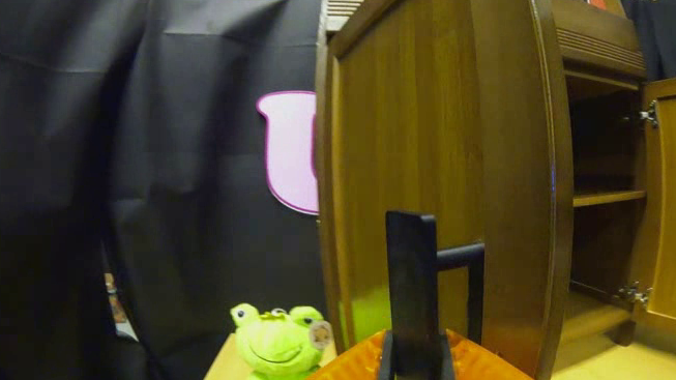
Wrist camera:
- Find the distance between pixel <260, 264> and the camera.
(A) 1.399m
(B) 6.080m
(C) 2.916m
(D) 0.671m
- D
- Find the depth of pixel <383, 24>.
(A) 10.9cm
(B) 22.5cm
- B
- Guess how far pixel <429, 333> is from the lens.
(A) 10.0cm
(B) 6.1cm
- A
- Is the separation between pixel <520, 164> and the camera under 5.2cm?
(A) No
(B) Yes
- A
